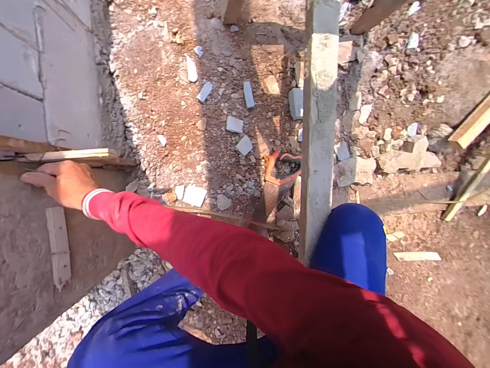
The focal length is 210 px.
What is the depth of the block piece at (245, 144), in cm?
75.9
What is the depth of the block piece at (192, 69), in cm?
67.2
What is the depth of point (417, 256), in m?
0.860
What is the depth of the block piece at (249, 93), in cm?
73.0
